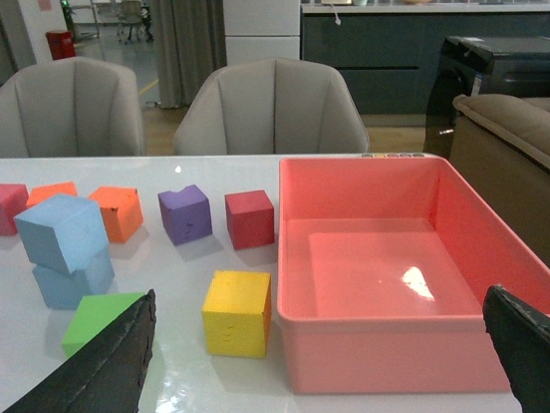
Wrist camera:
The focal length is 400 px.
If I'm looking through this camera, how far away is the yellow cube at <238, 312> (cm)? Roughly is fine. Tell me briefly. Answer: Looking through the camera, the yellow cube at <238, 312> is about 37 centimeters away.
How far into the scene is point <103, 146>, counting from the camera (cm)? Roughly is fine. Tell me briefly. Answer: The camera sees point <103, 146> at a depth of 107 centimeters.
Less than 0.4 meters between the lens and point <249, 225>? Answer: no
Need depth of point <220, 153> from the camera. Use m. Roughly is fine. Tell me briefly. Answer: The camera sees point <220, 153> at a depth of 1.05 meters.
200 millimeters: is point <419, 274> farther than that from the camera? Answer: yes
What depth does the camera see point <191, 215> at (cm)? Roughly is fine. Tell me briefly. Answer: In this image, the depth of point <191, 215> is roughly 57 centimeters.
